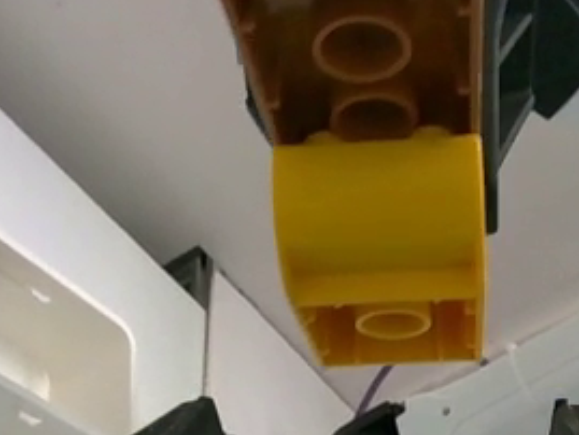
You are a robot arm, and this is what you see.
Depth reading at point column 302, row 427? Reply in plain English.
Answer: Point column 302, row 427 lies at roughly 0.811 m from the camera.
How distant is the yellow brick at column 379, row 240 from point column 48, row 253? Reply in plain English.
Answer: The distance from point column 48, row 253 to the yellow brick at column 379, row 240 is 0.527 m.
For my depth test, please say which of point column 308, row 18 and point column 235, row 227 is the farther object. Reply in plain English.
Answer: Out of point column 308, row 18 and point column 235, row 227, the one further from the camera is point column 235, row 227.
In this picture, how far from the camera is the yellow brick at column 379, row 240? Reply in plain English.
Answer: Looking through the camera, the yellow brick at column 379, row 240 is about 0.124 m away.
Not the pixel distance, the real one: how far is point column 44, row 132 from point column 196, row 205? Reply in plain English.
Answer: The vector from point column 44, row 132 to point column 196, row 205 has a length of 0.140 m.
Next: point column 196, row 205 or point column 48, row 253, which is closer to the camera? Reply in plain English.
Answer: Of point column 196, row 205 and point column 48, row 253, the camera is closer to point column 48, row 253.
Depth of point column 160, row 123 from the viewer? Reply in plain English.
Answer: From the lens, point column 160, row 123 is about 0.746 m away.
